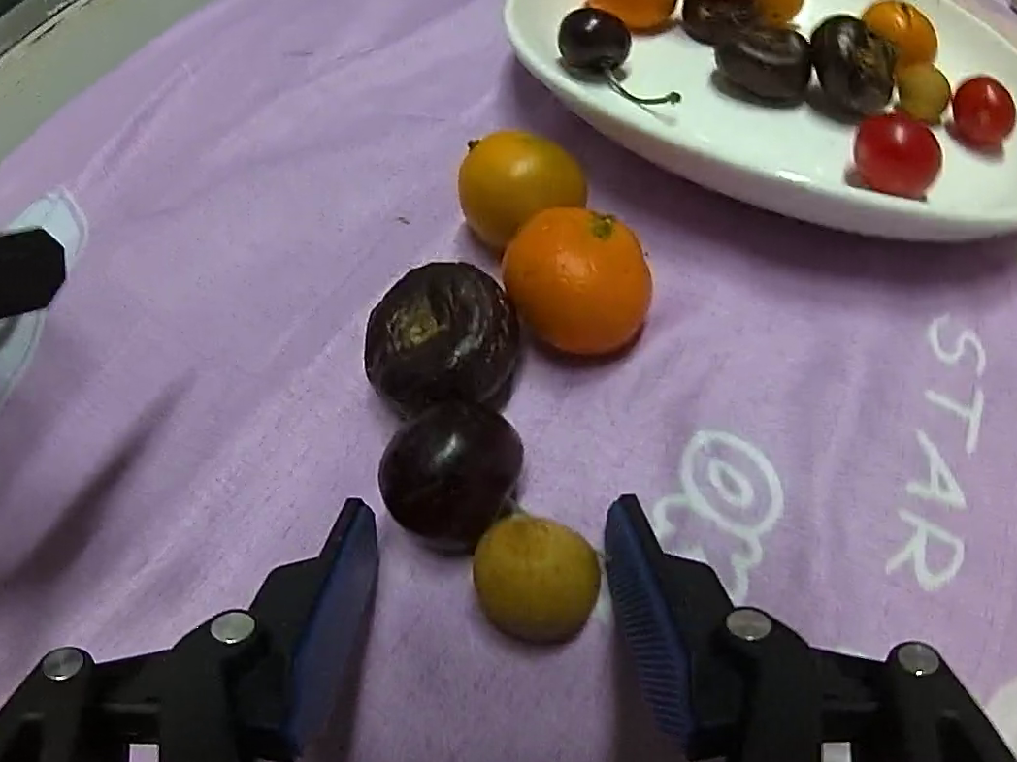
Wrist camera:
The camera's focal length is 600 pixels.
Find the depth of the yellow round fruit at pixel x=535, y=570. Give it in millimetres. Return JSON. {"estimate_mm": 103}
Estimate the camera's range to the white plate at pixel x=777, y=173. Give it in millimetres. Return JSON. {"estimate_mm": 133}
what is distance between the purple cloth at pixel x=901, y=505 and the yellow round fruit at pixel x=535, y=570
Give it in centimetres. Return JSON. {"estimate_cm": 9}
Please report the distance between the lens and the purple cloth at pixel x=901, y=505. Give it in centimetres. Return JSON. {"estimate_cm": 11}
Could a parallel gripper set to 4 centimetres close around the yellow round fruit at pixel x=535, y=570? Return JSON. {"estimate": true}
